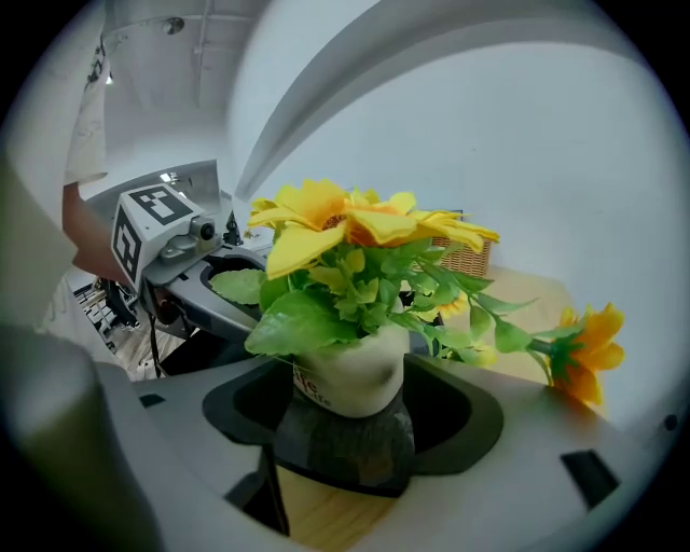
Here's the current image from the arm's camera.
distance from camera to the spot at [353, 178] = 59 cm
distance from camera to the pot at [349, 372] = 8 cm
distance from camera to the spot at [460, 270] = 30 cm
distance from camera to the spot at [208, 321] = 10 cm
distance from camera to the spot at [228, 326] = 11 cm
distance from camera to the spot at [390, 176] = 47 cm
